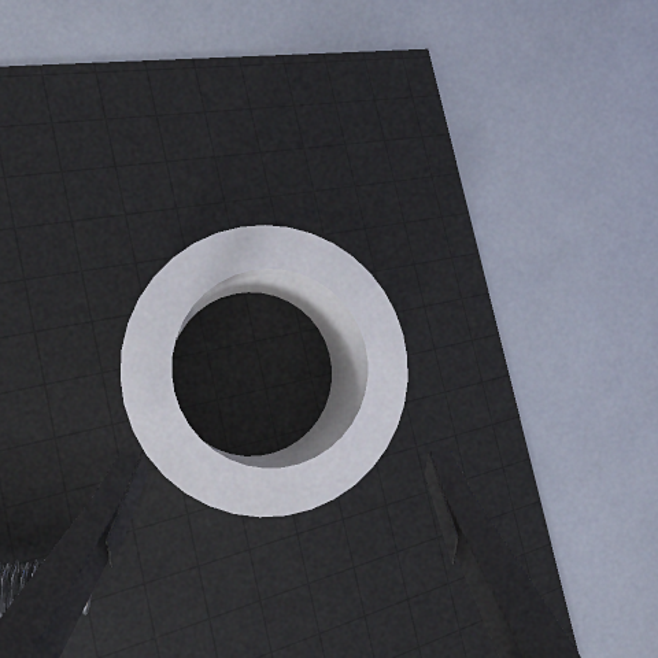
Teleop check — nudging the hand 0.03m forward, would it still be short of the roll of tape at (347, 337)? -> Yes
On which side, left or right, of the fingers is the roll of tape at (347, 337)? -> Right
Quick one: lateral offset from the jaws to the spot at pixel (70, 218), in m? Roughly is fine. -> 0.10m to the left
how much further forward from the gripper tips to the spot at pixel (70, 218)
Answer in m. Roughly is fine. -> 0.10m
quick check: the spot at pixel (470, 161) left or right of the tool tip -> Right
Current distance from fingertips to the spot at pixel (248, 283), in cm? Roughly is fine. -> 9cm
